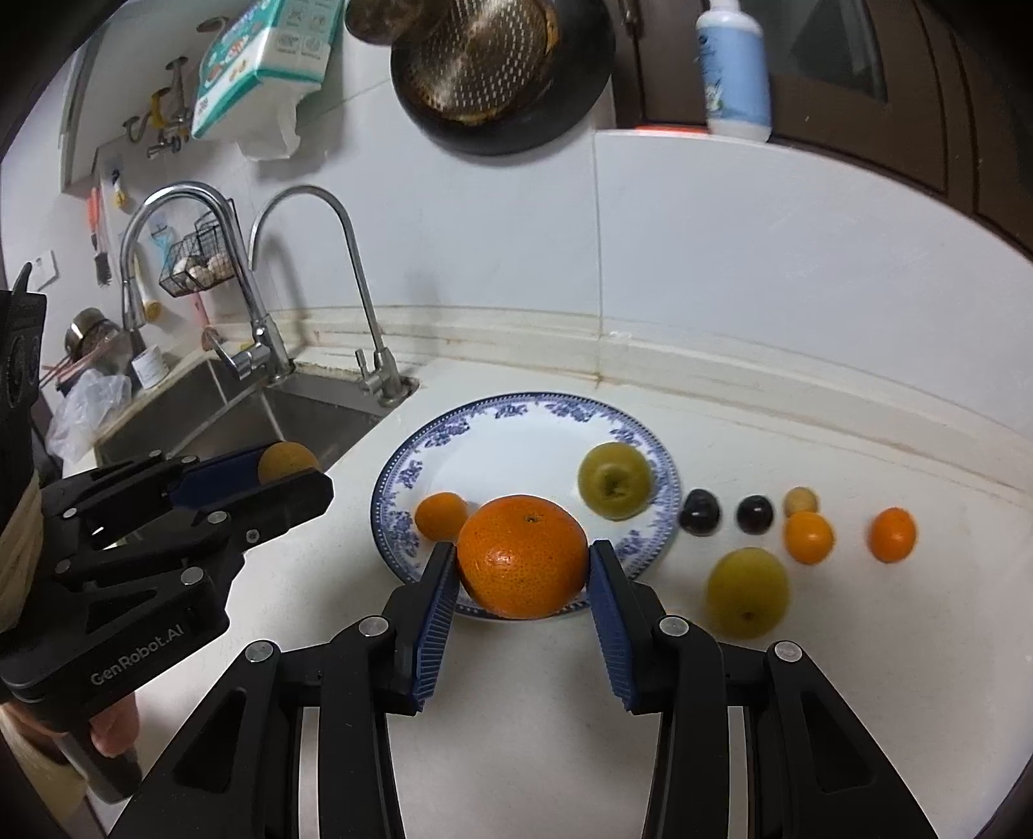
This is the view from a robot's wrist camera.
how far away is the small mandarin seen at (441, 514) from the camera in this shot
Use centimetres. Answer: 24.7cm from the camera.
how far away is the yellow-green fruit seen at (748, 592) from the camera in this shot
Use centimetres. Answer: 16.4cm from the camera.
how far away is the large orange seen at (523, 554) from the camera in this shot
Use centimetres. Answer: 10.8cm from the camera.
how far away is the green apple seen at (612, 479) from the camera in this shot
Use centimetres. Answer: 23.8cm from the camera.
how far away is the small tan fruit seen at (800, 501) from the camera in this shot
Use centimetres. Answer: 22.3cm from the camera.
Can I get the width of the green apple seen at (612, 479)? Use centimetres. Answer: 4.9cm wide.
